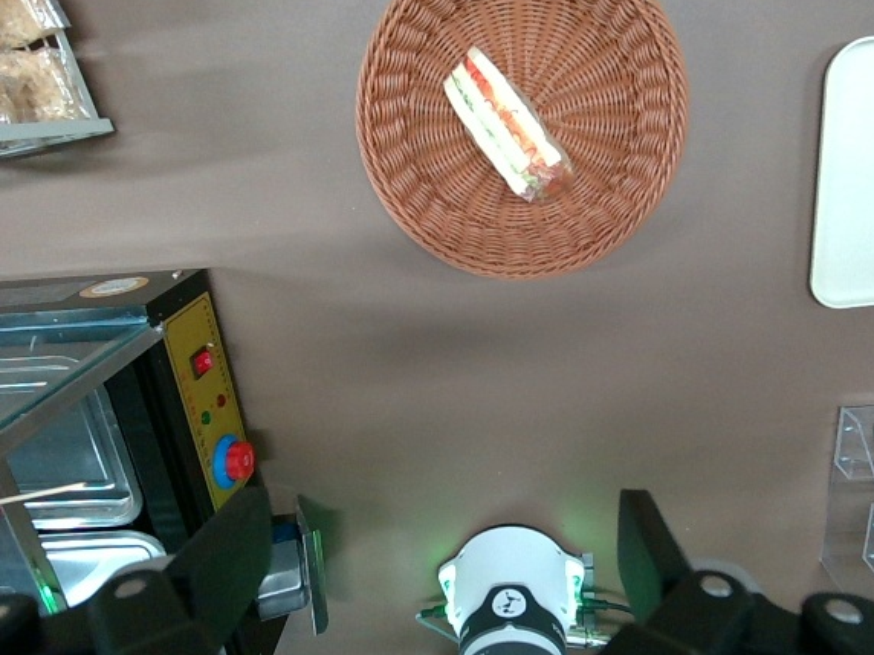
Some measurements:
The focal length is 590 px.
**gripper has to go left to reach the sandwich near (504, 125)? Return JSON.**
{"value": false}

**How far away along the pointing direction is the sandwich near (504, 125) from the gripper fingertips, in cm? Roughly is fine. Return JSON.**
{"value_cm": 35}

